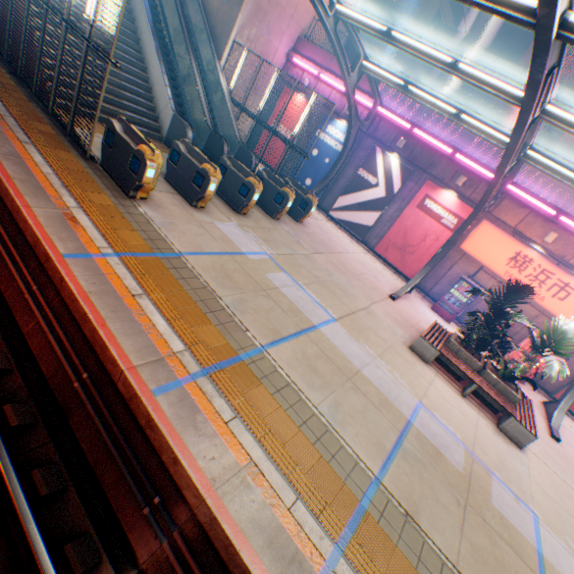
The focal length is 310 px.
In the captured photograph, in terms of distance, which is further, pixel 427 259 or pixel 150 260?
pixel 427 259

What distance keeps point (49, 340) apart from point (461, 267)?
16.0m

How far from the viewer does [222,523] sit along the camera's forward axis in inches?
136

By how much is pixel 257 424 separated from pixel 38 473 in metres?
2.76

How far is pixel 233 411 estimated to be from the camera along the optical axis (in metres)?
4.70

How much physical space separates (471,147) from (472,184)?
169 cm

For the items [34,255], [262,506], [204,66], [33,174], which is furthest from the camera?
[204,66]

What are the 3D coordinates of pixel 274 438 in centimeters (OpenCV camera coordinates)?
(-19, 228, 469)

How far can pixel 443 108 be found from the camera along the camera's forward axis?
11519mm

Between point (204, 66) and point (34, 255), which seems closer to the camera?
point (34, 255)

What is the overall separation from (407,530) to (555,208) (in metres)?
13.3

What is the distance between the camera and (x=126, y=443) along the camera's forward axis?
166 inches

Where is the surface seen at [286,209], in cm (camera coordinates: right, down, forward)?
(-3, -312, 1277)

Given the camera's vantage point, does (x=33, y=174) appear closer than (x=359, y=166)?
Yes

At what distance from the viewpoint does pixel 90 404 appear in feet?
14.9

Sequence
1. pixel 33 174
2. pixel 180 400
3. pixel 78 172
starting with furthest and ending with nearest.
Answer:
1. pixel 78 172
2. pixel 33 174
3. pixel 180 400

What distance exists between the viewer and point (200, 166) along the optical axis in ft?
31.5

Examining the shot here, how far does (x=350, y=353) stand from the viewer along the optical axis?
7.80m

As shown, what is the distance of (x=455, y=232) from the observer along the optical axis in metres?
13.8

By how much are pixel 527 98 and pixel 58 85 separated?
12.0 meters

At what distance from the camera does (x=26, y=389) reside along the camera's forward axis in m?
4.69

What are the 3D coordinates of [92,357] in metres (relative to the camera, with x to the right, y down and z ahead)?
(-2.97, 1.09, 4.84)

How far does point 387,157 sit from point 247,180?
9099mm
